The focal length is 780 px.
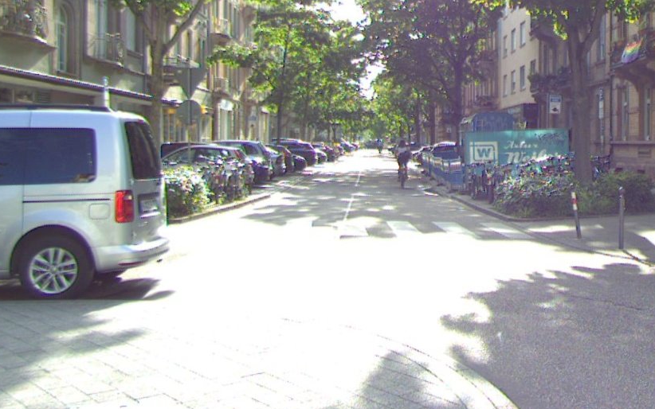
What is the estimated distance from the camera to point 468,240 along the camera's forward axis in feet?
39.9

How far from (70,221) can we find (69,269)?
1.61 ft

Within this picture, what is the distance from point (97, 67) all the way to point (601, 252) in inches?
950

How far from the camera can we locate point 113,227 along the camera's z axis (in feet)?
26.7

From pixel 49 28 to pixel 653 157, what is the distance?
20206mm

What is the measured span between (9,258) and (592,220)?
10399 millimetres

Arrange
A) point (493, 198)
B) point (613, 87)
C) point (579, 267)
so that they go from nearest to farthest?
point (579, 267), point (493, 198), point (613, 87)

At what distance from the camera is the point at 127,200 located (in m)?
8.12

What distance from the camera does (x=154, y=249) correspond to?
830cm

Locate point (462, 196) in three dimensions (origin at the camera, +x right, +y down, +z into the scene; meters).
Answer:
(3.84, -0.21, 21.98)

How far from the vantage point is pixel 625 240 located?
11.8 m

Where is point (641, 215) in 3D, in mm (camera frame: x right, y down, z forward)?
(6287, 252, 14956)

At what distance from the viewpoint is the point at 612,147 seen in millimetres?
31034

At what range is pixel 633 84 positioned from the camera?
91.8 feet

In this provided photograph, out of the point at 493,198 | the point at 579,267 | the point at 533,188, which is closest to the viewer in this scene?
the point at 579,267

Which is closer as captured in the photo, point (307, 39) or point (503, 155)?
point (503, 155)

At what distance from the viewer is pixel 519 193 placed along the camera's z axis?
1788 centimetres

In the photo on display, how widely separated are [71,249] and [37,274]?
1.16 ft

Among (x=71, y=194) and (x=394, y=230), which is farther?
(x=394, y=230)

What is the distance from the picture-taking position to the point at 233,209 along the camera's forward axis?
60.3 feet

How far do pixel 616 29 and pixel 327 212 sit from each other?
755 inches

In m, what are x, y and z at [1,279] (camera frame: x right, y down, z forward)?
(-3.31, 0.72, 9.24)
